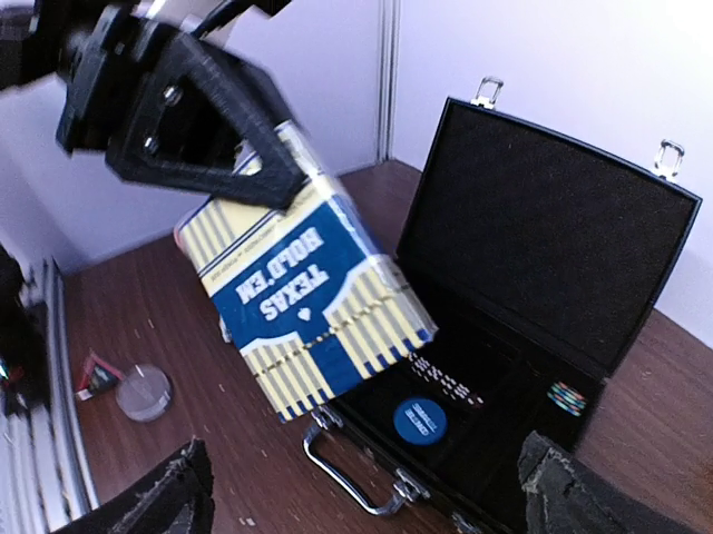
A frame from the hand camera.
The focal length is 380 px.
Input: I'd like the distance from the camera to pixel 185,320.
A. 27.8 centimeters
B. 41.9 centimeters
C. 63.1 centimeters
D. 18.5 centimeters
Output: B
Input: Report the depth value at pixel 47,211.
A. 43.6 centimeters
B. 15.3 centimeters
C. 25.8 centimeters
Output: A
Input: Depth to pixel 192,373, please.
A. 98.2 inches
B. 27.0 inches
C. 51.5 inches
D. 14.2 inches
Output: D
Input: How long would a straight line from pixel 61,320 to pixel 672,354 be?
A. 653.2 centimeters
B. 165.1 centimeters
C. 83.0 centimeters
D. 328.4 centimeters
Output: C
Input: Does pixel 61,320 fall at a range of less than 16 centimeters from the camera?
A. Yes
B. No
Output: B
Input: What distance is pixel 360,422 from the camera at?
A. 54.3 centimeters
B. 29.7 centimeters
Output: B
